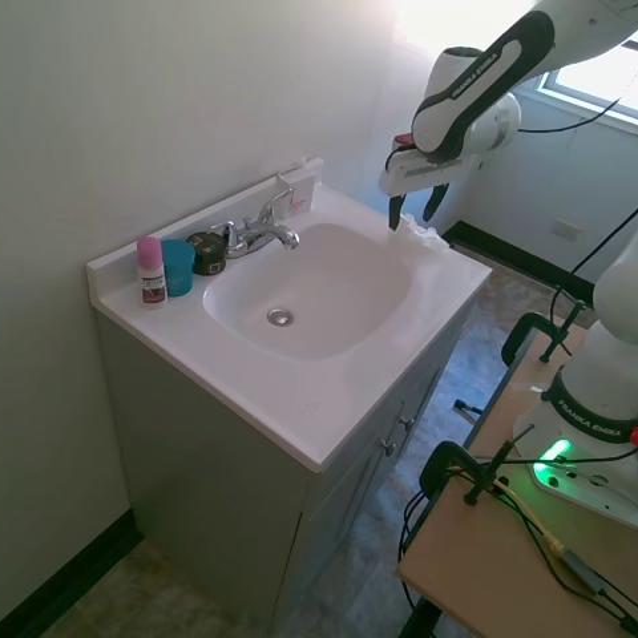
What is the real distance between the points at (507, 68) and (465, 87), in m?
0.064
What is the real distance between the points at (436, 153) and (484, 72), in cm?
13.1
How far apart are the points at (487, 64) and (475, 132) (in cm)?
11.2
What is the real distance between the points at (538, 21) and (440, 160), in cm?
22.1
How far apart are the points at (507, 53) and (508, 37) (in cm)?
1.8
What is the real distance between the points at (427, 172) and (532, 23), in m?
0.358
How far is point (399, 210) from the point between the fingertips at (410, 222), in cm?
7.2
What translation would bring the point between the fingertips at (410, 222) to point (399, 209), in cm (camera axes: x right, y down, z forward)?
-3.5, -1.4, -6.5
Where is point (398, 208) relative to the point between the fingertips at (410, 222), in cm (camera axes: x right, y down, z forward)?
-3.8, -1.6, -7.0
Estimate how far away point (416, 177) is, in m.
0.971
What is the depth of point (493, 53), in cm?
67.5
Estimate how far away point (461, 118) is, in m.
0.740
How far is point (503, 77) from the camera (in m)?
0.674
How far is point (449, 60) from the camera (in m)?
0.825
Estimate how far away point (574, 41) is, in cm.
62.4
